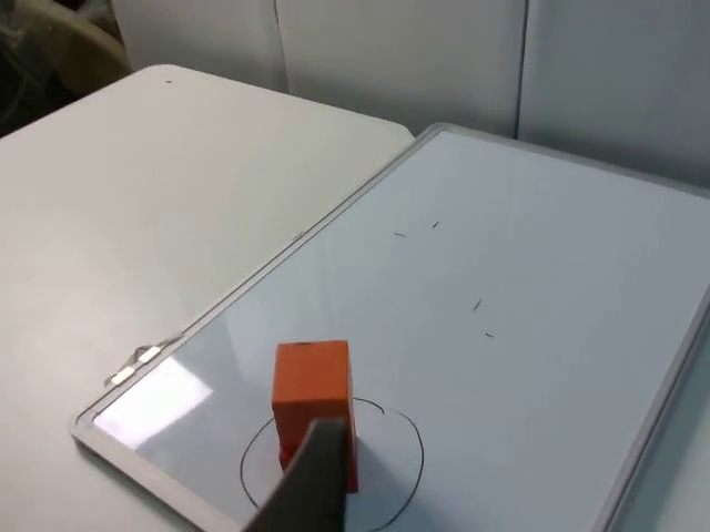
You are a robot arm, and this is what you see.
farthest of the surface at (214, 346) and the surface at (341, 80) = the surface at (341, 80)
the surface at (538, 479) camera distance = 48.2 cm
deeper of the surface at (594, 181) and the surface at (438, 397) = the surface at (594, 181)
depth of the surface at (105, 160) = 89.6 cm
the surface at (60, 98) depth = 201.5 cm
